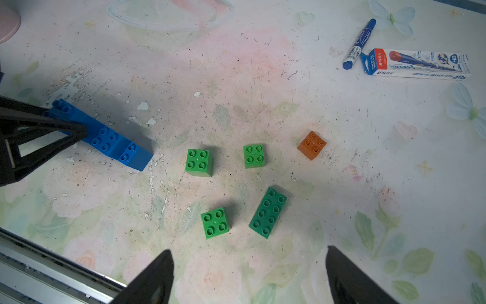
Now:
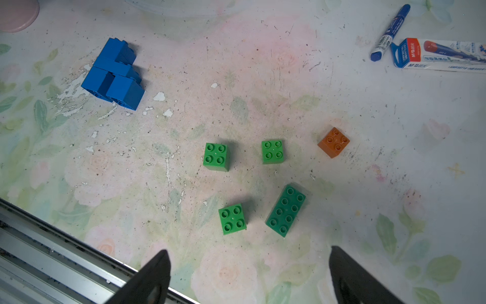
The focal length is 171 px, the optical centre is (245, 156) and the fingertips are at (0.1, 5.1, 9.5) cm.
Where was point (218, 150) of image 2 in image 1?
[200, 156]
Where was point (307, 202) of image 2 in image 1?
[289, 203]
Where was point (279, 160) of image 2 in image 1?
[260, 163]
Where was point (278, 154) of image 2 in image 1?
[259, 158]
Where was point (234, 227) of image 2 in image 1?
[216, 230]
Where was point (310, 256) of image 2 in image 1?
[293, 256]
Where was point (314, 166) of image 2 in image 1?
[294, 169]
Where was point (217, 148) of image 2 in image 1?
[199, 154]
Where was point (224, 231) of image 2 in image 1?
[206, 235]
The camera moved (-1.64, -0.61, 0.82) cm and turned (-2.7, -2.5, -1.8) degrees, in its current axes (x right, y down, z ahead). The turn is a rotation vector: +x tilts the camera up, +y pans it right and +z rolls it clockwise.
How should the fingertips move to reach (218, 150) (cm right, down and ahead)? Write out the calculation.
In image 1: (200, 156)
Lens distortion: small
Corrected for the turn = (200, 156) rotated by (2.7, 2.5, 1.8) degrees = (208, 147)
Disparity in x = 208 - 218 = -10 px
Pixels from centre = 208 - 245 = -37 px
Depth = (focal length * move right - pixels from centre * move ahead) / disparity = (171 * (-1.64) - (-37) * 0.82) / (-10) = (-280.44 - (-30.34)) / (-10) = -250.1 / (-10) = 25.0 cm
Right of the camera = (x - centre x) * depth / focal length = (218 - 245) * 25.0 / 171 = -3.9 cm
Down from the camera = (y - centre y) * depth / focal length = (150 - 156) * 25.0 / 171 = -0.9 cm
From the fingertips = (right, down, depth) - fingertips = (-3.9, -0.9, 25.0) - (0.1, 5.1, 9.5) = (-4.0, -6.0, 15.5) cm
Between the fingers? no
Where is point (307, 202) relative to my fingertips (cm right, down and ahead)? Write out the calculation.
In image 1: (289, 203)
Lens distortion: small
Corrected for the turn = (289, 203) rotated by (2.7, 2.5, 1.8) degrees = (295, 196)
Disparity in x = 295 - 307 = -12 px
Pixels from centre = 295 - 245 = 50 px
Depth = (focal length * move right - pixels from centre * move ahead) / disparity = (171 * (-1.64) - 50 * 0.82) / (-12) = (-280.44 - 41) / (-12) = -321.44 / (-12) = 26.8 cm
Right of the camera: about 9.8 cm
Down from the camera: about 6.6 cm
From the fingertips = (right, down, depth) - fingertips = (9.8, 6.6, 26.8) - (0.1, 5.1, 9.5) = (9.7, 1.5, 17.3) cm
Between the fingers? no
